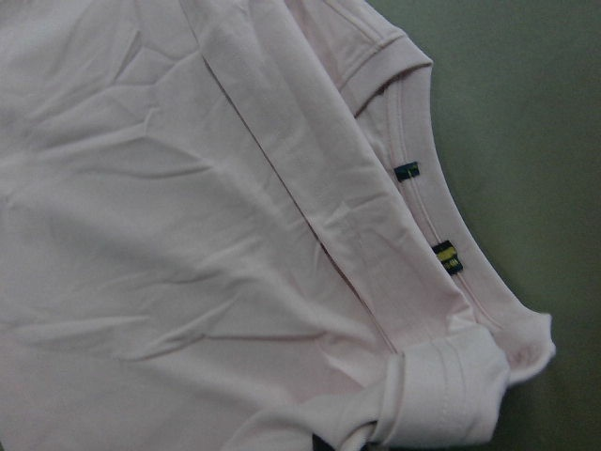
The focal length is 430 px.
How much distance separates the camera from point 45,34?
281mm

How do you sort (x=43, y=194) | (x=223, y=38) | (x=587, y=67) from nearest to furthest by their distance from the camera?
(x=587, y=67) → (x=223, y=38) → (x=43, y=194)

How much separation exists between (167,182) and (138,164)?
0.074ft

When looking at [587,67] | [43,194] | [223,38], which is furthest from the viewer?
[43,194]

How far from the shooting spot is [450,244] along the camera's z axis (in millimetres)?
225

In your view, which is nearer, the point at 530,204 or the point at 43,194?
the point at 530,204

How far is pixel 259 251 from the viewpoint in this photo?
0.804 ft

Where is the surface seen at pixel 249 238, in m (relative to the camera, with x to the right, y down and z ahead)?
(-0.030, 0.008, 0.247)

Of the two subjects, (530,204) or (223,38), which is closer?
(530,204)

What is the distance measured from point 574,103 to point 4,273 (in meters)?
0.350

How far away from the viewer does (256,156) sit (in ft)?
0.810

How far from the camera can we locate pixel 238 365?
0.249 meters

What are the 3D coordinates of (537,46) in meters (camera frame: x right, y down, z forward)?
(0.120, -0.090, 0.219)

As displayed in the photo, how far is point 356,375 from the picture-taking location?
0.233 metres

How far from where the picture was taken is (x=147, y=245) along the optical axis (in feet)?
0.857

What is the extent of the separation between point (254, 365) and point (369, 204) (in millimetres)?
112

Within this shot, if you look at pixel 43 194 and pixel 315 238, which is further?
pixel 43 194

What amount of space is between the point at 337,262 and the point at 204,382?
4.12 inches

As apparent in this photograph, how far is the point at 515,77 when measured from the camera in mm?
222

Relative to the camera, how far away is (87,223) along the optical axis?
0.890 feet

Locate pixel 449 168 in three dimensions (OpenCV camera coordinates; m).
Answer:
(0.077, -0.029, 0.227)

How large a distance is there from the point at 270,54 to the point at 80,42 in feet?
0.421

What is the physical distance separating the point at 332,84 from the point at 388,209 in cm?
7.4
